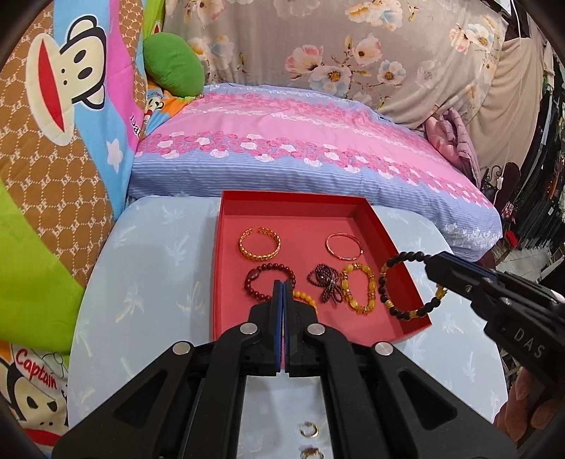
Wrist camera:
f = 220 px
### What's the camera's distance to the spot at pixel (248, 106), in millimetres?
673 mm

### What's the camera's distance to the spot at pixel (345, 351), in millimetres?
63 mm

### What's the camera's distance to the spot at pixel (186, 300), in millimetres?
229 mm

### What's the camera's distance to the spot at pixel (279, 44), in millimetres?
734 mm

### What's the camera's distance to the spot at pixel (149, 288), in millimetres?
228 mm

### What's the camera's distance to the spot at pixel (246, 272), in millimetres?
272 mm

